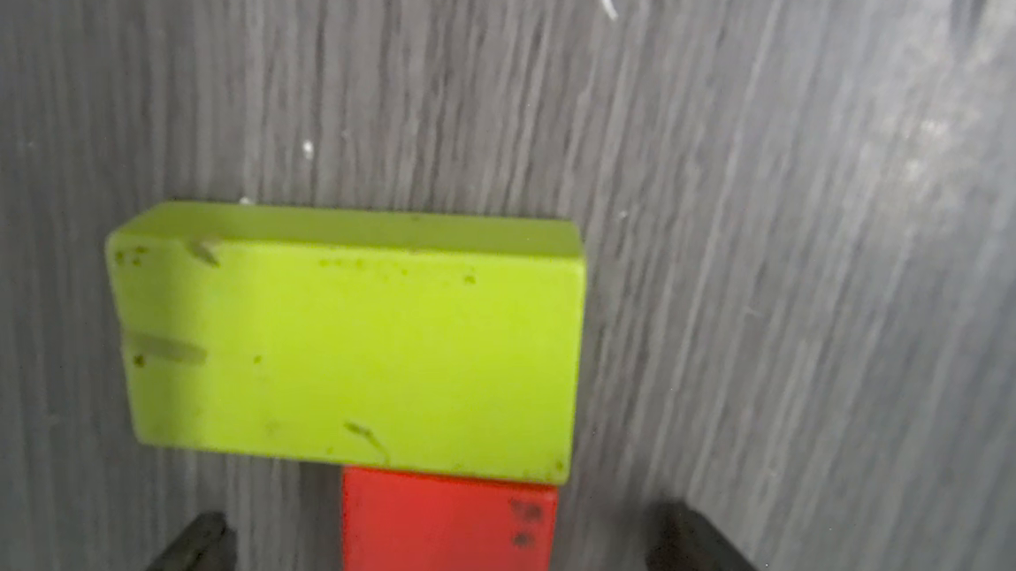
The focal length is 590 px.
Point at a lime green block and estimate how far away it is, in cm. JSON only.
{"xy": [366, 338], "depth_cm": 7.3}
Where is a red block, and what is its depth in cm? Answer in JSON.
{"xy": [449, 541], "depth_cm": 8.2}
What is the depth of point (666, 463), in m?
0.09
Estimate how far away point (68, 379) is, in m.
0.10
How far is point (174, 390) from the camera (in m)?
0.08
